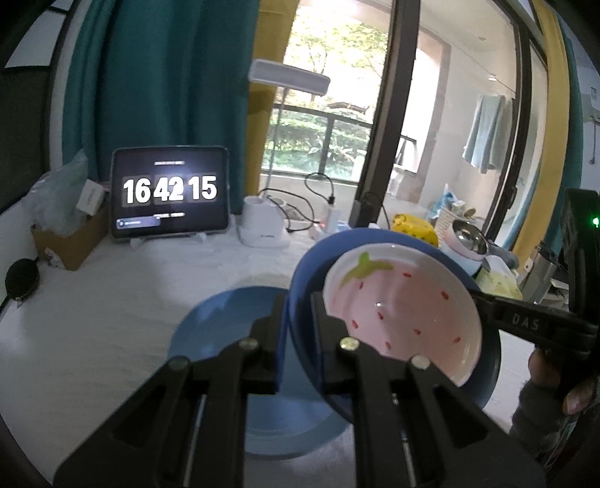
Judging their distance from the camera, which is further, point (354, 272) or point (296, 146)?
point (296, 146)

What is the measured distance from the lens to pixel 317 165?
2.11 metres

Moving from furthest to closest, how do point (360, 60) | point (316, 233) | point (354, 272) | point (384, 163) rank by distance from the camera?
point (360, 60) → point (384, 163) → point (316, 233) → point (354, 272)

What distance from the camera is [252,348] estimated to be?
7.5 centimetres

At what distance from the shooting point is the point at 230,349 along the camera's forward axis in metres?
0.07

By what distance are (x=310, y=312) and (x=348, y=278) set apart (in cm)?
4.7

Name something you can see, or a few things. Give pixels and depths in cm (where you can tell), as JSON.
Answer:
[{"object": "tablet clock", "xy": [170, 197], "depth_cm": 38.5}, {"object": "pink strawberry-patterned dish", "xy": [405, 307], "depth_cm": 17.0}, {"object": "cardboard box", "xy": [72, 239]}]

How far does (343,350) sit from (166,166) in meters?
0.45

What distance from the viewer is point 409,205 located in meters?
2.29

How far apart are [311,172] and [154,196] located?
1910 millimetres

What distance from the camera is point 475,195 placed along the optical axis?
1958mm

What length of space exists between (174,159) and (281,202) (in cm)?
24.6

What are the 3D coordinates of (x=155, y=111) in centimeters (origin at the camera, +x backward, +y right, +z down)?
(-34.3, -28.9, -26.5)

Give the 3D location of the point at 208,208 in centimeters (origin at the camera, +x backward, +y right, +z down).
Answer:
(-42.6, -17.7, -6.7)

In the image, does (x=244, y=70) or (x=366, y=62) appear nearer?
(x=244, y=70)

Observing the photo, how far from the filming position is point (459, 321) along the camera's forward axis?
5.32 inches

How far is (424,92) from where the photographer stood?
176.6cm

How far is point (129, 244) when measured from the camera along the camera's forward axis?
34.8 centimetres
